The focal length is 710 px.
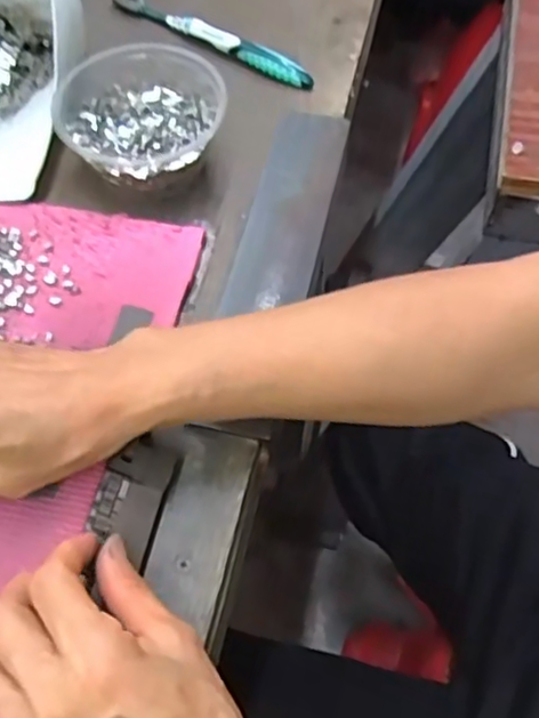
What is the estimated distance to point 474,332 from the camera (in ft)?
1.042

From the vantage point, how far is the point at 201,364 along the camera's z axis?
317mm

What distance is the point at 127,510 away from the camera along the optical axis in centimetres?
34.1

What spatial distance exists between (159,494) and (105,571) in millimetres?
53

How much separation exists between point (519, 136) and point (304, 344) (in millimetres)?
320

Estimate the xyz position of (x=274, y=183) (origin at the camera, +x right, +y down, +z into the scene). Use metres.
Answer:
(0.003, -0.117, 0.475)

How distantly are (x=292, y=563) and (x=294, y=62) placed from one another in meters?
0.726

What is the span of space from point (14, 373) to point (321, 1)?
0.424 meters

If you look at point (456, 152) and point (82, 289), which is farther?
point (456, 152)

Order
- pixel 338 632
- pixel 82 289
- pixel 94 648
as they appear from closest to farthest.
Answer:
1. pixel 94 648
2. pixel 82 289
3. pixel 338 632

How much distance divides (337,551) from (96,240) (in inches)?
28.94

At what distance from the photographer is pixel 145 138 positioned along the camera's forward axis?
46.3 cm

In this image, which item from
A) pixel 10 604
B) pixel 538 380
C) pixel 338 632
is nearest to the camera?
pixel 10 604

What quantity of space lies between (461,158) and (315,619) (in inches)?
25.62

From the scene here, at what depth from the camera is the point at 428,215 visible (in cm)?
96.1

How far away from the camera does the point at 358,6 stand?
0.570 metres

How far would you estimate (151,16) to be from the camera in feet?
1.835

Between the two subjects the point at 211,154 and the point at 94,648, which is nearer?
the point at 94,648

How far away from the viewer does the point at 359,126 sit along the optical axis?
145.4cm

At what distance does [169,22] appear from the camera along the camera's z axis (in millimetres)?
553

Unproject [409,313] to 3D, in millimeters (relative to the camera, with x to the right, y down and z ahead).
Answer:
(64, -21, 326)

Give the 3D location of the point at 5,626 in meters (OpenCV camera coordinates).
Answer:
(-0.106, 0.107, 0.273)

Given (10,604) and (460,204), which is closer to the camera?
(10,604)
